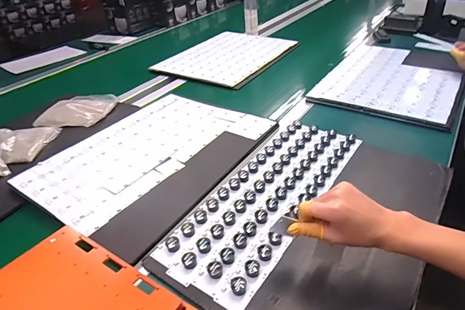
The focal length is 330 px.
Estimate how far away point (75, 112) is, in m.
0.923
